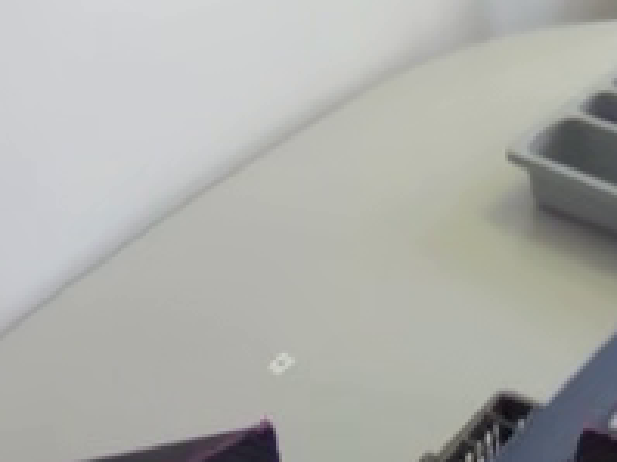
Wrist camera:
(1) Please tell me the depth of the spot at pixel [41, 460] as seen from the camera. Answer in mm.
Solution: 506 millimeters
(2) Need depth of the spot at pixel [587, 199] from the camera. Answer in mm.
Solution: 545 millimeters
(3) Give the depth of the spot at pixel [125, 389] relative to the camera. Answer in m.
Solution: 0.55 meters
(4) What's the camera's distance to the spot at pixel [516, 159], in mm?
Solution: 572 millimeters
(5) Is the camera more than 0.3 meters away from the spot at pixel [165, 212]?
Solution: yes
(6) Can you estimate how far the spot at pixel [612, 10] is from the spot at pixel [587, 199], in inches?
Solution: 34 inches
